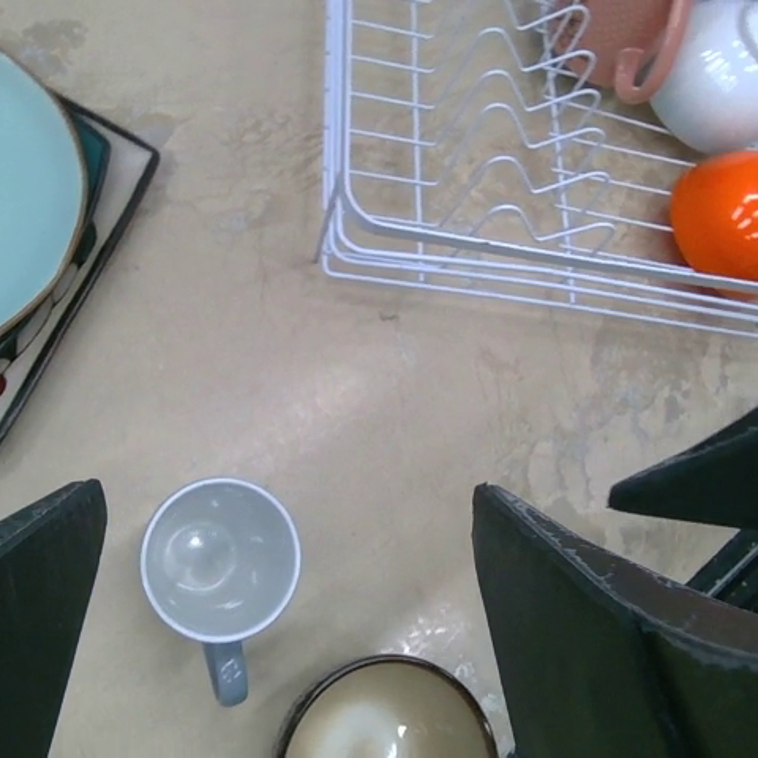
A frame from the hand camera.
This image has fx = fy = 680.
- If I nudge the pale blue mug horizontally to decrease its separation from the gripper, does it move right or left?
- right
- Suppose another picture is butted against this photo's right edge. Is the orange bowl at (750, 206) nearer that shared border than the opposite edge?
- yes
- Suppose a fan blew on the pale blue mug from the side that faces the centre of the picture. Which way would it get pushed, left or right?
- left
